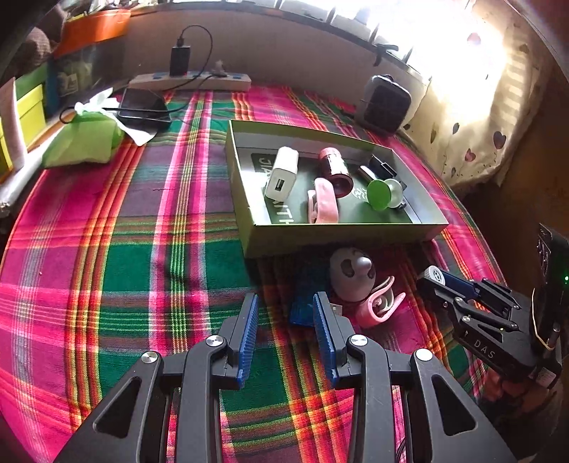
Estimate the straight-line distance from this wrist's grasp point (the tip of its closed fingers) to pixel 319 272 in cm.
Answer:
3.3

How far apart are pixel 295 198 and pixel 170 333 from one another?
0.495ft

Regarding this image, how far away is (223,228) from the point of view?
0.525ft

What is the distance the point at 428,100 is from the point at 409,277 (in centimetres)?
66.7

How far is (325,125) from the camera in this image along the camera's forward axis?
1.143ft

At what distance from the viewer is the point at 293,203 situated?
19.3cm

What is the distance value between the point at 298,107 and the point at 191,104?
0.689ft

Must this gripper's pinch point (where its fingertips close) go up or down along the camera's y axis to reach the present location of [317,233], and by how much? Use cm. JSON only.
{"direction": "up", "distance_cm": 4.0}

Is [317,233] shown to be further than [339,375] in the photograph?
Yes

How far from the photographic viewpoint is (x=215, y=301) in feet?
0.419

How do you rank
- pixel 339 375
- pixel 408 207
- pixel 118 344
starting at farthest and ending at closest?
1. pixel 408 207
2. pixel 118 344
3. pixel 339 375

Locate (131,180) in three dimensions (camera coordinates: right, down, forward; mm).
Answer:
(-141, -57, 161)

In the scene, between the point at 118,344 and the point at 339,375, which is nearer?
the point at 339,375

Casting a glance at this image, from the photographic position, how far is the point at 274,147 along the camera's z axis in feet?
0.771

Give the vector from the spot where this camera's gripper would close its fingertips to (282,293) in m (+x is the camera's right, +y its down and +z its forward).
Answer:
(0.000, -0.001, 0.014)

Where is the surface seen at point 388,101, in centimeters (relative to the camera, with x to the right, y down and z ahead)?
(22.7, -30.4, 36.3)

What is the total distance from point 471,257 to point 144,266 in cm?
41.9

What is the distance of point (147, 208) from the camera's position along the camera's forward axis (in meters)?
0.150

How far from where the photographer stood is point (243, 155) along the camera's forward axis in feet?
0.714

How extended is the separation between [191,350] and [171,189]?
144 mm

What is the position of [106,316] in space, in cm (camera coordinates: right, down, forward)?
(-11.0, 4.6, 9.7)

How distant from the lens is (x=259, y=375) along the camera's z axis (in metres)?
0.108

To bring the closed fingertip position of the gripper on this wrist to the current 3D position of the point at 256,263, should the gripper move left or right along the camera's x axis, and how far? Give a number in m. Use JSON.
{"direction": "left", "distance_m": 0.019}

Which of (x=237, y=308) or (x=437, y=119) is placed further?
(x=437, y=119)

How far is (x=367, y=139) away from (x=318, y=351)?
1.286 ft

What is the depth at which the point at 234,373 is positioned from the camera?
2.64 inches

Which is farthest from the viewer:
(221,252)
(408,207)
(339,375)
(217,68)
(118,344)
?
(217,68)
